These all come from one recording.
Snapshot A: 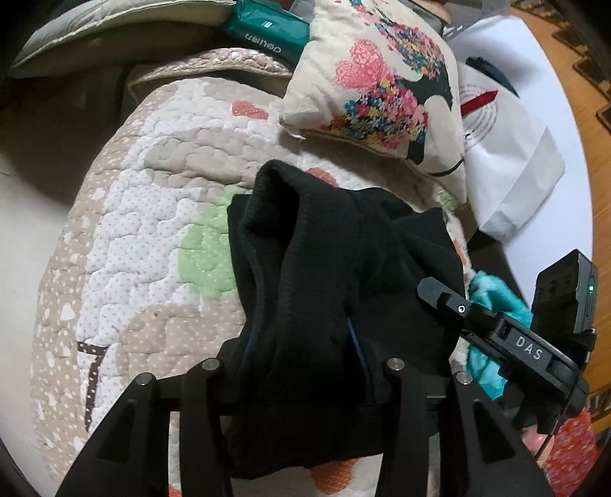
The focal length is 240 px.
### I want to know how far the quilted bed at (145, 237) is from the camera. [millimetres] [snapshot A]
Roughly 129 mm

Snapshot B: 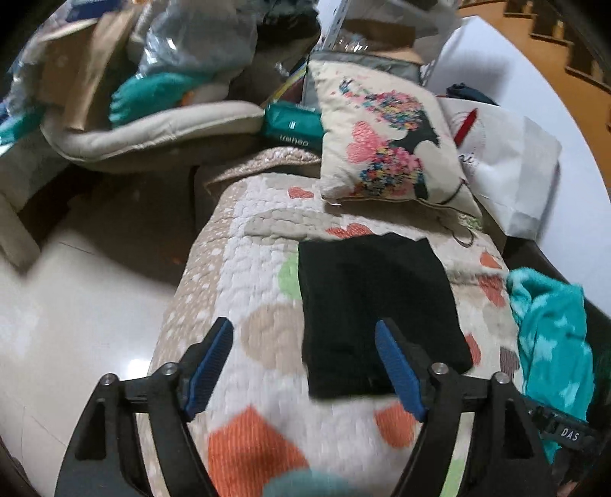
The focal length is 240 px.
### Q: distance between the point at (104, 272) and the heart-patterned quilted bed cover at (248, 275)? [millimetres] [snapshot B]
Roughly 623 mm

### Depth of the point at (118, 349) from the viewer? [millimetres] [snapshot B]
Roughly 416 mm

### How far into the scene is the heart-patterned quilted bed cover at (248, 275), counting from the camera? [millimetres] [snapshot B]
Roughly 262 mm

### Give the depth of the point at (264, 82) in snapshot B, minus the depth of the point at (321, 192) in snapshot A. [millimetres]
471 mm

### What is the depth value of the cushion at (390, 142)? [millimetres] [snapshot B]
Roughly 352 mm

